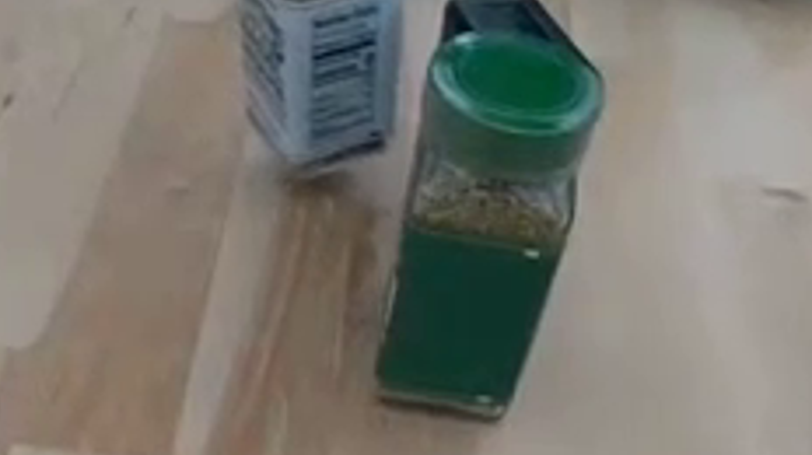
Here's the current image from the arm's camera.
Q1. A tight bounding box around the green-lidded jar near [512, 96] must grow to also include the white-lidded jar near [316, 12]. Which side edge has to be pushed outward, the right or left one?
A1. left

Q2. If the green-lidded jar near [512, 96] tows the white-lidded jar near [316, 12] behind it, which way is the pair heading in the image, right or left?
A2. right

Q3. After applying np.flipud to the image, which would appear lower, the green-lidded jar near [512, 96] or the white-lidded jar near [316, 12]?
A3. the white-lidded jar

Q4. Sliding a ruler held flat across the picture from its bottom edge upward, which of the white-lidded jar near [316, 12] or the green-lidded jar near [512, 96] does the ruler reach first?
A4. the green-lidded jar

